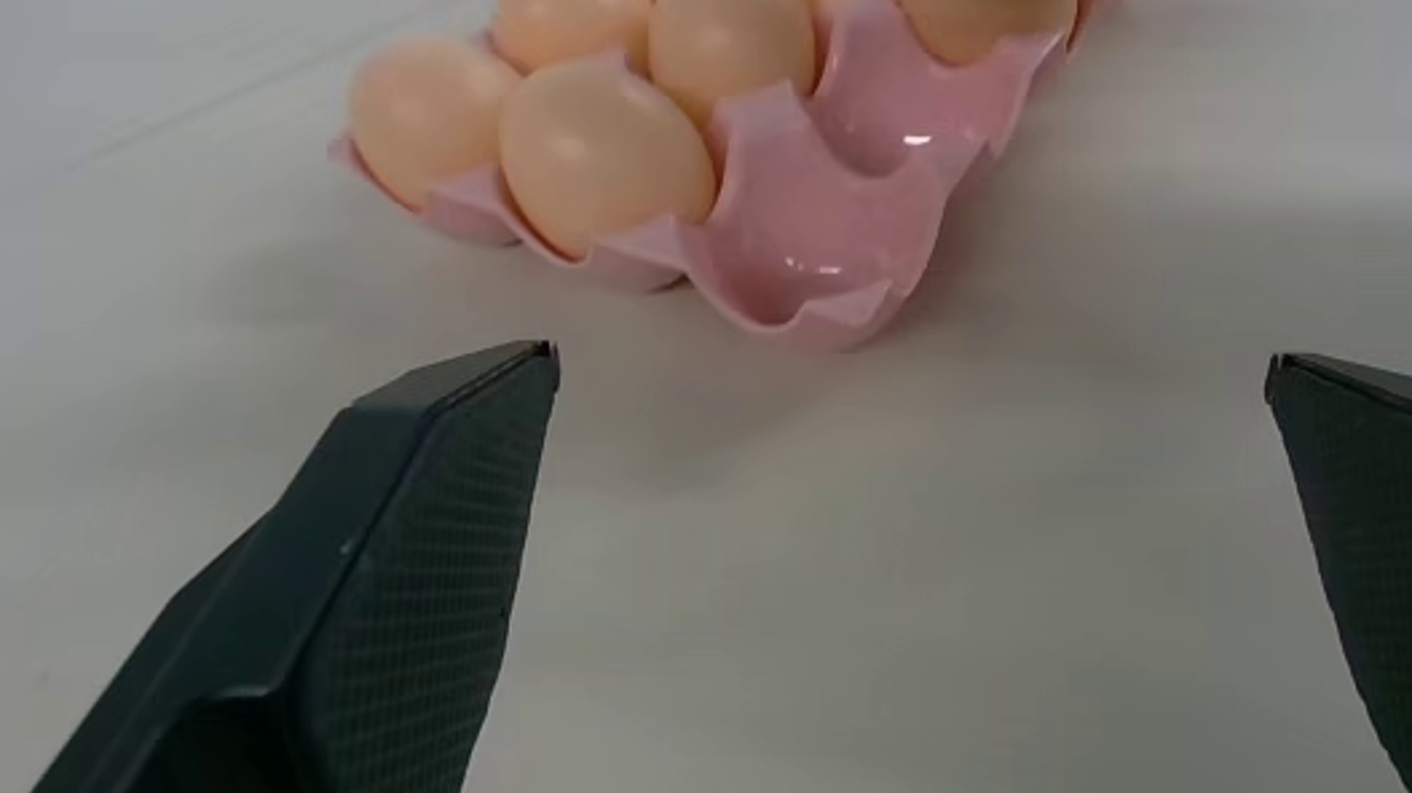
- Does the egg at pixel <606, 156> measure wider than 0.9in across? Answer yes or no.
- Yes.
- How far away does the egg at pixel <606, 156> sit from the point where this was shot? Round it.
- 8in.
